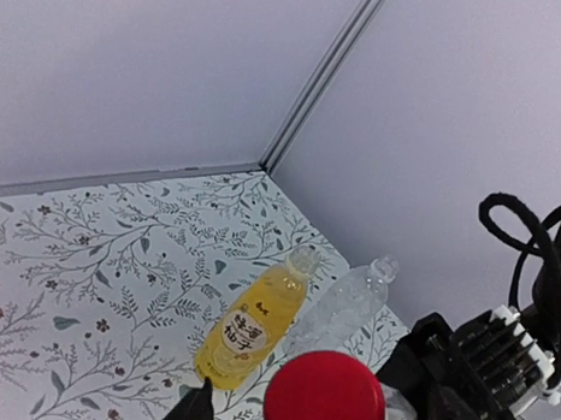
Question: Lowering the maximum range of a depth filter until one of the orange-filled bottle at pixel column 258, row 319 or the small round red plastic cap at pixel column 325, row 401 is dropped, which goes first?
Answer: The orange-filled bottle

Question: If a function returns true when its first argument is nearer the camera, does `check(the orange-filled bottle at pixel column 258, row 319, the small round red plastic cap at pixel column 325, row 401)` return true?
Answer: No

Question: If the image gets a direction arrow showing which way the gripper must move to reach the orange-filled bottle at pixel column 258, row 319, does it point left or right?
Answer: Left

